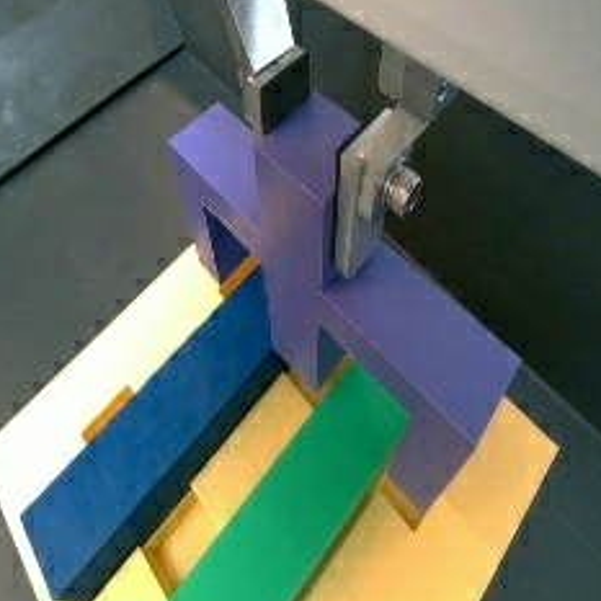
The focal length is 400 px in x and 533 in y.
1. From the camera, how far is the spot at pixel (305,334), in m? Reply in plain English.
The spot at pixel (305,334) appears at a camera distance of 0.18 metres.
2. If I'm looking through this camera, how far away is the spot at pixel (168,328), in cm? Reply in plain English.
Along the camera's viewing axis, the spot at pixel (168,328) is 25 centimetres out.
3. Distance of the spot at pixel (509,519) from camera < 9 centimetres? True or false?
False.
